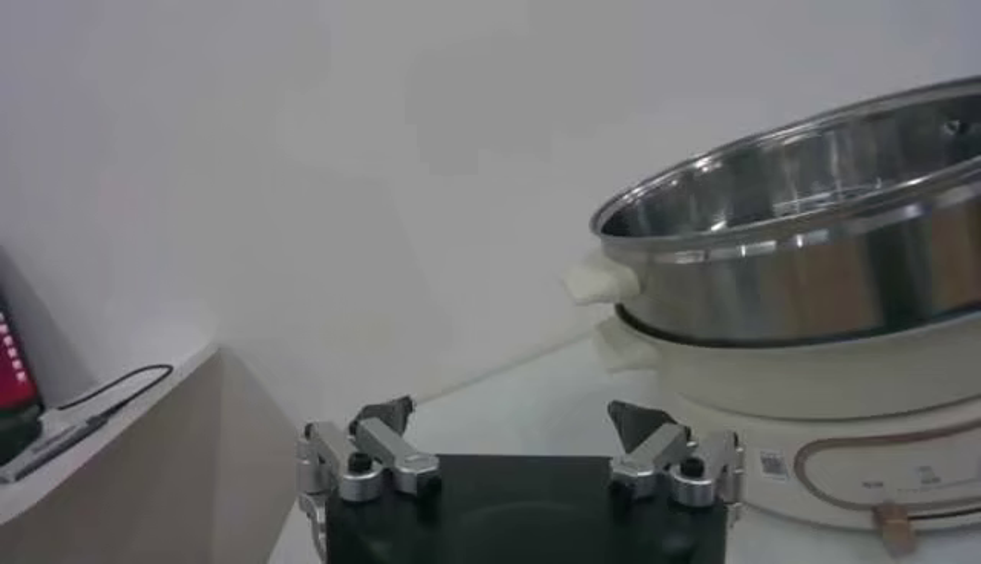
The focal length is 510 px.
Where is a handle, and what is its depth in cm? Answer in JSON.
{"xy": [601, 281], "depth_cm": 37.1}
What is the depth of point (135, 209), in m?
0.662
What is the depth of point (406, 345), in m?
0.727
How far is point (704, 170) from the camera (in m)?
0.489
